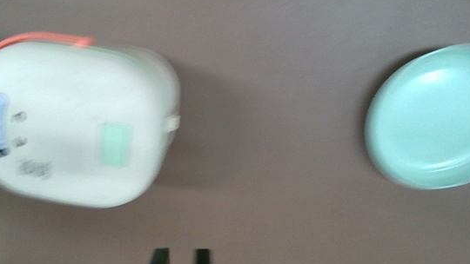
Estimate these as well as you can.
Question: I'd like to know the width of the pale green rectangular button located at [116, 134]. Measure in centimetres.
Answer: 2.7 centimetres

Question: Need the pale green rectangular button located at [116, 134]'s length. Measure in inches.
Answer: 1.8 inches

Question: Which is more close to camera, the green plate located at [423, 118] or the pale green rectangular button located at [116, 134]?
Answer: the pale green rectangular button

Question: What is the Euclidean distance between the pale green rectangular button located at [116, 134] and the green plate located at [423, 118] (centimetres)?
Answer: 41.7 centimetres

